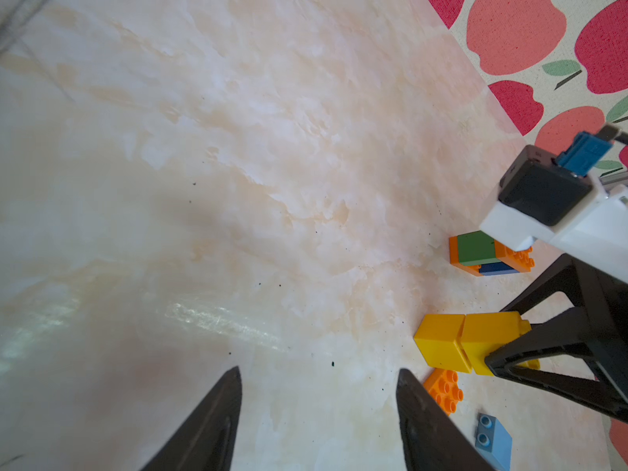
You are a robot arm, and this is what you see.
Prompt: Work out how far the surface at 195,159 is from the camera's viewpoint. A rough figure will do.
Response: 16 centimeters

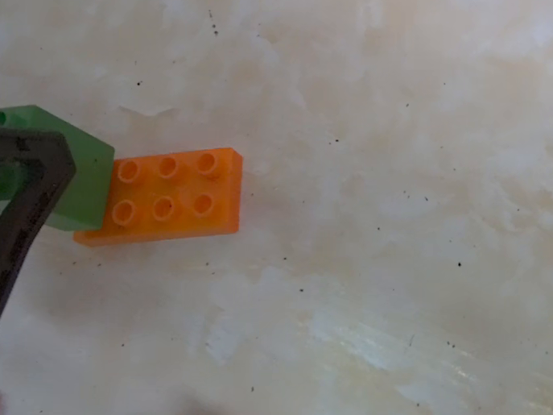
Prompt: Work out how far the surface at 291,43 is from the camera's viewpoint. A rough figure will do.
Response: 25 centimeters

